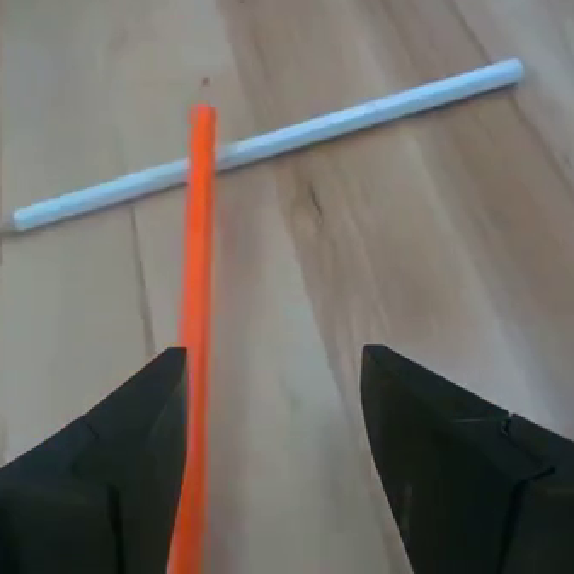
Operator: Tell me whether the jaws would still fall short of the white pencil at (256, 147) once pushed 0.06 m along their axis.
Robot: Yes.
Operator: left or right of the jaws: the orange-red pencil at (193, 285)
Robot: left
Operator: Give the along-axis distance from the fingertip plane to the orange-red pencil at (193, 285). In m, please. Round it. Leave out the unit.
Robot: 0.04
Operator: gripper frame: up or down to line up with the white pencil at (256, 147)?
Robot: up
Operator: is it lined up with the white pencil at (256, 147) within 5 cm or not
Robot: Yes.
